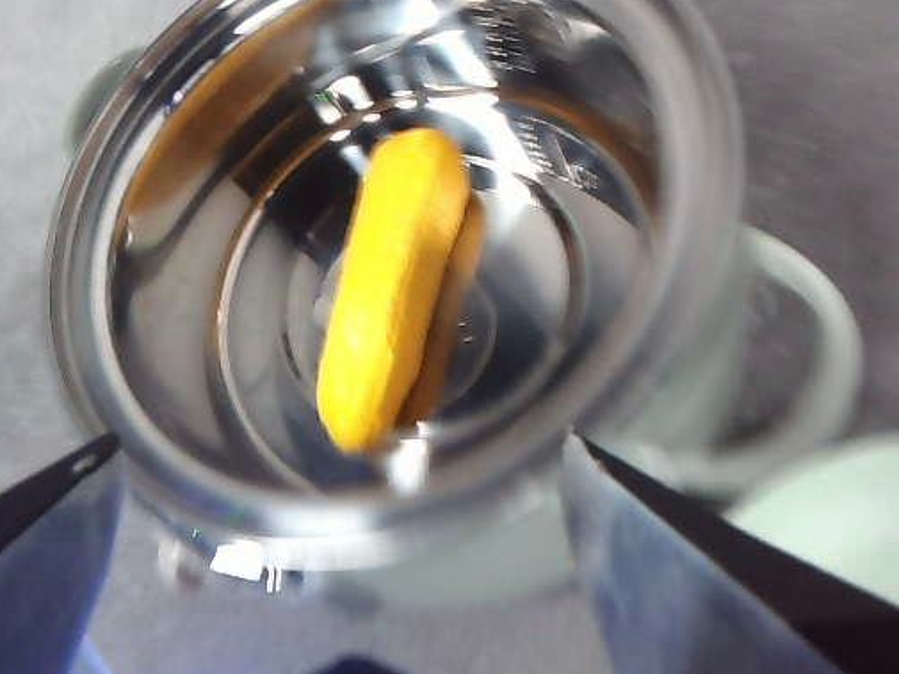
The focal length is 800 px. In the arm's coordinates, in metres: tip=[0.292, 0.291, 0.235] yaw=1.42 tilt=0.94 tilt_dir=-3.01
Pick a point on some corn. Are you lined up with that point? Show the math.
Corn: pixel (392, 287)
Going straight down, the gripper lands at: (537, 632)
Offset right in the picture ≈ -0.026 m
Offset up in the picture ≈ 0.106 m
Picture right, in the arm's axes = (cos(yaw), sin(yaw)) = (cos(1.42), sin(1.42)) = (0.150, 0.989)
Picture up, in the arm's axes = (-sin(yaw), cos(yaw)) = (-0.989, 0.150)
Move = offset right × picture right + offset up × picture up = -0.026 × (0.150, 0.989) + 0.106 × (-0.989, 0.150) = (-0.109, -0.010) m
Target = tip + move = (0.292, 0.291) + (-0.109, -0.010) = (0.183, 0.281) m
Length of the move = √((-0.109)² + (-0.010)²) = 0.109 m
Lined up (within 0.02 m)? 0.109 ≥ 0.02, so no
